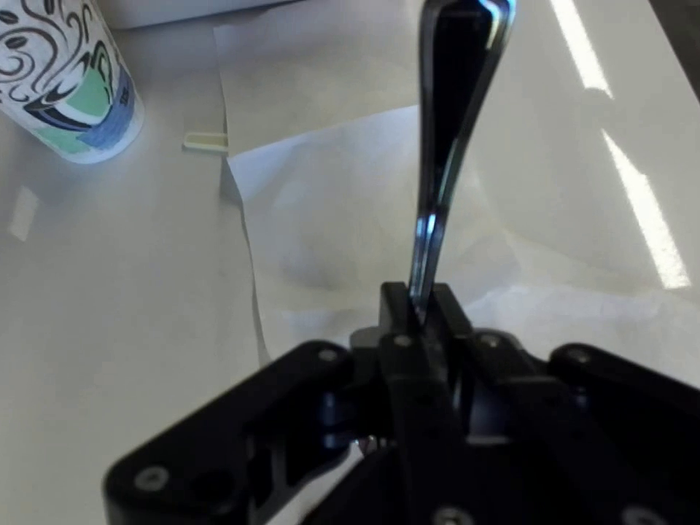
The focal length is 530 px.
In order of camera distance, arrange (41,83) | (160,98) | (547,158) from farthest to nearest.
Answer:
1. (160,98)
2. (547,158)
3. (41,83)

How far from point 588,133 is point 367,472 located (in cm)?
25.0

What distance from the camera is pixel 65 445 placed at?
241mm

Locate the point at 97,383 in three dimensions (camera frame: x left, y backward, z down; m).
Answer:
(0.122, -0.251, 0.059)

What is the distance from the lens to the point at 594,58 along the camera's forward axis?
0.302m

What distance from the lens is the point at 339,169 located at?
280 millimetres

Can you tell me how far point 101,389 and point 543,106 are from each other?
268 mm

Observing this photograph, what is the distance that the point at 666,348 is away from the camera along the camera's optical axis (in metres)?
0.237

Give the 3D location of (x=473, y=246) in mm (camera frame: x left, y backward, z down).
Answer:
(-59, -260, -7)

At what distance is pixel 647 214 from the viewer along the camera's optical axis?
0.264m

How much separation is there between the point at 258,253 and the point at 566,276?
0.484 ft

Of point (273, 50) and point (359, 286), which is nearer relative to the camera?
point (359, 286)

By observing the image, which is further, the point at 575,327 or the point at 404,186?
the point at 404,186

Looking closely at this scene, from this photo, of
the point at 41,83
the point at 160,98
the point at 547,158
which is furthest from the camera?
the point at 160,98

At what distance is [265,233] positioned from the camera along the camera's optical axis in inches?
10.77

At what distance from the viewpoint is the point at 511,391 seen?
0.339 feet

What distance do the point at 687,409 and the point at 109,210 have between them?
0.276m

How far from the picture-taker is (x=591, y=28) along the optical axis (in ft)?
1.021

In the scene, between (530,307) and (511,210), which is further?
(511,210)

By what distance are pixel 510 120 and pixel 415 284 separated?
169 mm

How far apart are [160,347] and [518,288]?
0.172m

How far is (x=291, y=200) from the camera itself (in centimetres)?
27.7

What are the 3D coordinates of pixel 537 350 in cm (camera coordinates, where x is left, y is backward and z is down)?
(-8.2, -24.0, 3.9)
